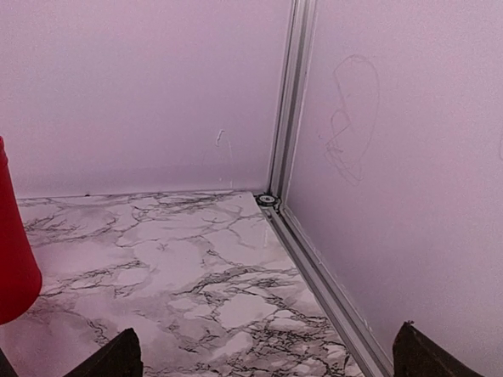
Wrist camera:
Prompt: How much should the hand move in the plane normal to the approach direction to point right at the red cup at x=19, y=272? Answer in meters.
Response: left: 0.230m; down: 0.061m

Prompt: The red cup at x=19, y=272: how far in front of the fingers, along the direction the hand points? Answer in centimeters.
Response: about 9.3cm

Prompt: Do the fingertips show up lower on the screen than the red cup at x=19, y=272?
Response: yes

